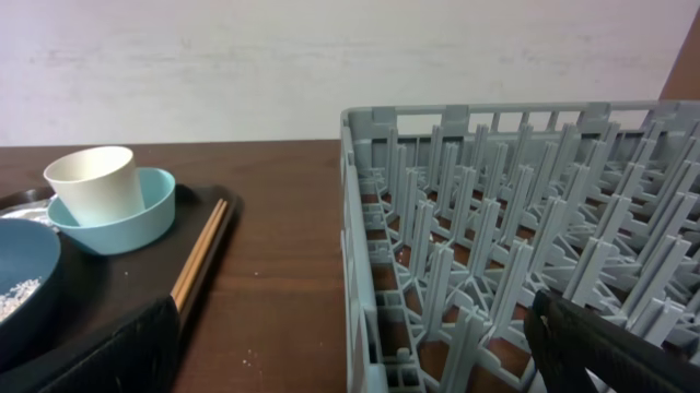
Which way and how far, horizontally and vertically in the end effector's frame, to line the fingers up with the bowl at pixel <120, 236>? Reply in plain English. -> The sideways and vertical offset from the gripper's axis to the bowl at pixel <120, 236> is 8.8 inches to the left and 4.3 inches down.
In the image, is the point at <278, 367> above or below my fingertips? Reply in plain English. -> In the image, the point at <278, 367> is below the fingertips.
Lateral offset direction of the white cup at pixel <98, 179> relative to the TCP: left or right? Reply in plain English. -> left
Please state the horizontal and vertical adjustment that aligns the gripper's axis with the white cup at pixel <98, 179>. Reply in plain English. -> It's 9.0 inches to the left and 2.0 inches down in the gripper's frame.
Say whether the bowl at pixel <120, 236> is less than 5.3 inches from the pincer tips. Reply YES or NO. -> NO
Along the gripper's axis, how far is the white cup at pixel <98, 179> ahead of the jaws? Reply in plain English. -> Around 8.9 inches to go.
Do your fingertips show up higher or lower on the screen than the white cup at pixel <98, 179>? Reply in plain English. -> In the shot, the fingertips appear lower than the white cup at pixel <98, 179>.
